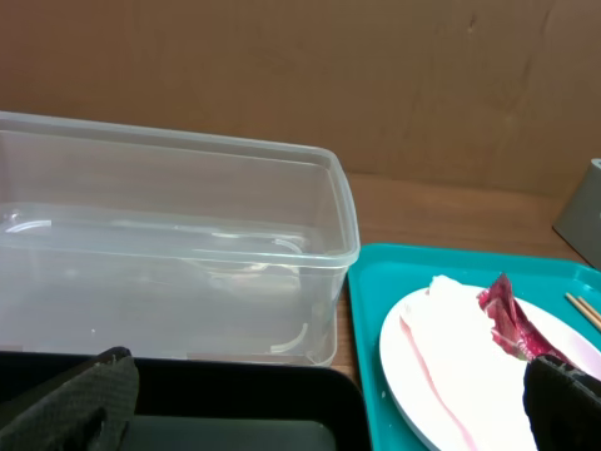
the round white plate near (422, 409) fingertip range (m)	0.207
